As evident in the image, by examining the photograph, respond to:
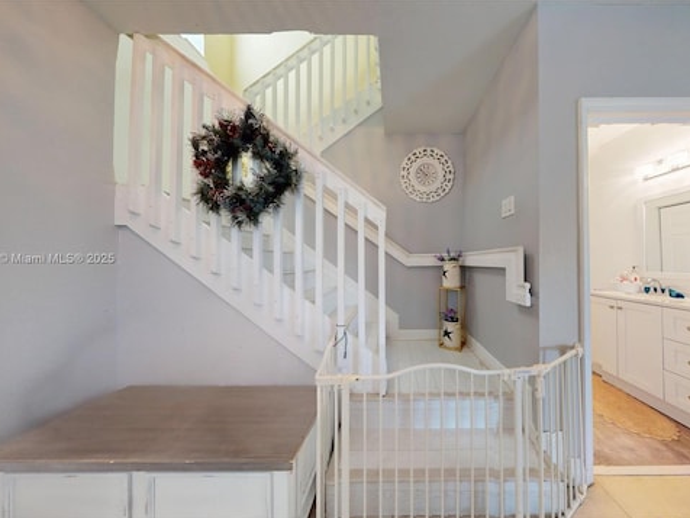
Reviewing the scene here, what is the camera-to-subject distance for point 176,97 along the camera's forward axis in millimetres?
2308

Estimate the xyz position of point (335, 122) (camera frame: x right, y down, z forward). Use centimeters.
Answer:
(-6, -134, 351)

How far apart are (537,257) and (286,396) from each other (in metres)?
1.50

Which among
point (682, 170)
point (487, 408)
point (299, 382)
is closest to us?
point (487, 408)

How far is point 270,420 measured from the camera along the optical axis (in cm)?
164

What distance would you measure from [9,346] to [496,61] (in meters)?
2.99

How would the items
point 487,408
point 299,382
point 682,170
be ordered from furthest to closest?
point 682,170, point 299,382, point 487,408

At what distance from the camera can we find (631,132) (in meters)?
3.18

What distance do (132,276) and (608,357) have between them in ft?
12.6

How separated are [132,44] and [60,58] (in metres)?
0.56

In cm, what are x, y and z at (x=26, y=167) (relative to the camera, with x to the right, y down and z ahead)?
(-143, -42, 185)

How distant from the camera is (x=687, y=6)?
1.60 metres

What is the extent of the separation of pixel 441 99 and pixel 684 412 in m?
2.90

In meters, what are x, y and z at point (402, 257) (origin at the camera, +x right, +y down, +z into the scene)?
(0.59, -0.01, 3.39)

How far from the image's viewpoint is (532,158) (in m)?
1.76

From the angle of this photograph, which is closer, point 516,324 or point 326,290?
point 516,324

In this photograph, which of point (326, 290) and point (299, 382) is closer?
point (299, 382)

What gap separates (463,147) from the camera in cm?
340

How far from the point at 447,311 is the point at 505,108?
5.55 feet

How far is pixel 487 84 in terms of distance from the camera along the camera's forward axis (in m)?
2.50

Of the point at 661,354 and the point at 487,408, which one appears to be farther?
the point at 661,354

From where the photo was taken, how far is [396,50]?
2190 millimetres

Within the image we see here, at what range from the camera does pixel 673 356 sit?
2.25m
